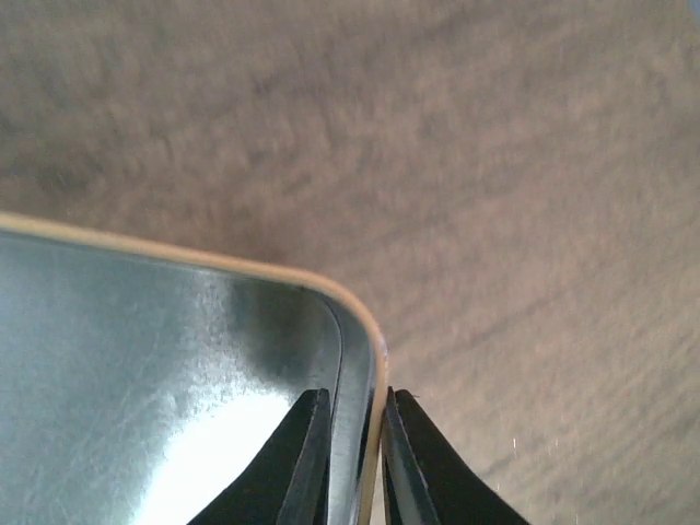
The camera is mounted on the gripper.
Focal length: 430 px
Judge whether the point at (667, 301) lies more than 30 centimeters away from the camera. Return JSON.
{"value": false}
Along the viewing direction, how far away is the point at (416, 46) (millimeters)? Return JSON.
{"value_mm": 155}
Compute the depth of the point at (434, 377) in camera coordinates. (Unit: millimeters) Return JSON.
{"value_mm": 144}
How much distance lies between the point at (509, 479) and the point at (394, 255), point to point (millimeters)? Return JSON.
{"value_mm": 87}
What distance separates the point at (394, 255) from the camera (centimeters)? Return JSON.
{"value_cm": 14.6}
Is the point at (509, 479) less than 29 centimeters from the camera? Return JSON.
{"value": true}
